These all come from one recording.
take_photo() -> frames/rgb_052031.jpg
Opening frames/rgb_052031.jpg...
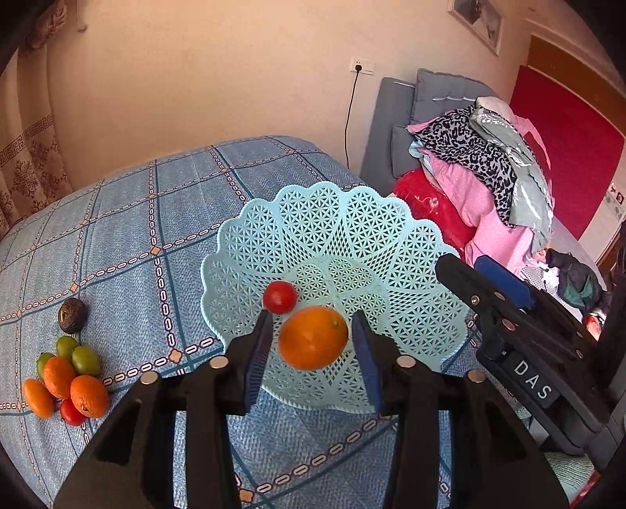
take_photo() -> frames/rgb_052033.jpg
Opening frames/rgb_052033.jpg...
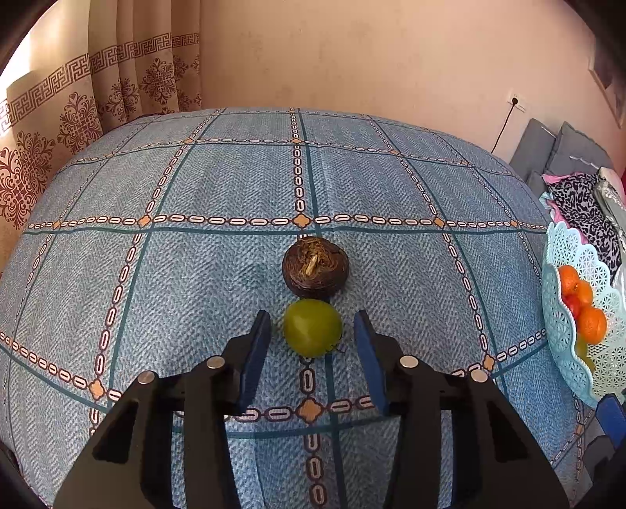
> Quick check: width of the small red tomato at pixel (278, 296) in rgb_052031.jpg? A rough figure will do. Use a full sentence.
A gripper closing on the small red tomato at pixel (278, 296) in rgb_052031.jpg needs an opening of about 1 in.
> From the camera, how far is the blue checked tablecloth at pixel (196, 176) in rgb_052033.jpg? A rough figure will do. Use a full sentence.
Relative to the camera, the blue checked tablecloth at pixel (196, 176) in rgb_052033.jpg sits at a depth of 7 in.
